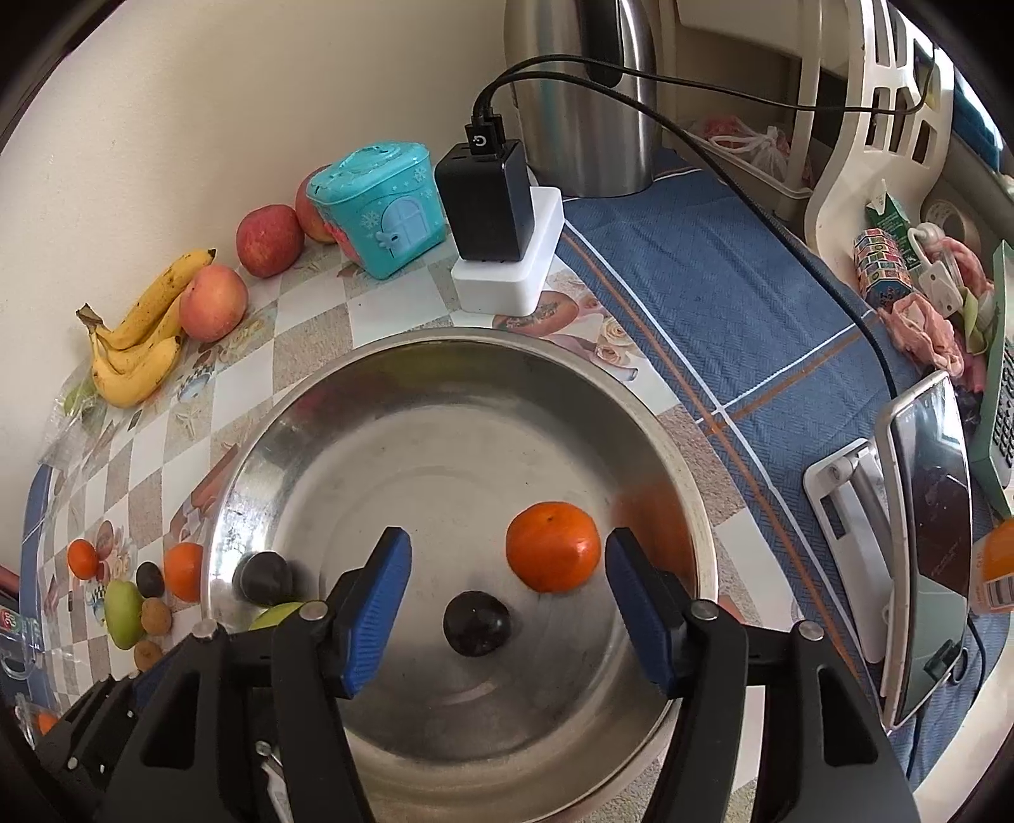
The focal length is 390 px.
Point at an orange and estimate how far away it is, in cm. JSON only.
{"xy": [554, 547], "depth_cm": 13.2}
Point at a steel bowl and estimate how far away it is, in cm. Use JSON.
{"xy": [438, 432], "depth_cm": 19.4}
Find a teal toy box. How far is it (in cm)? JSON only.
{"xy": [378, 201], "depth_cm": 21.1}
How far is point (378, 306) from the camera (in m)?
0.25
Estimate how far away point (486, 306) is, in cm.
22.4
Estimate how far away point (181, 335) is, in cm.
28.7
